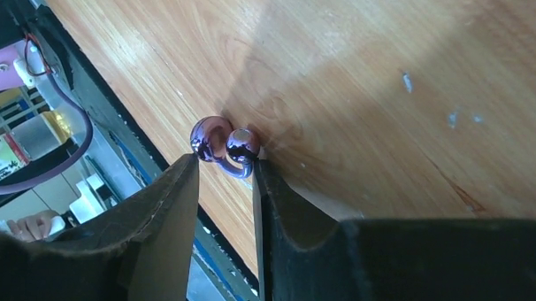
Query: How far apart are the jaw tips and the earbud @ (x=217, y=142)?
Result: 0.4 inches
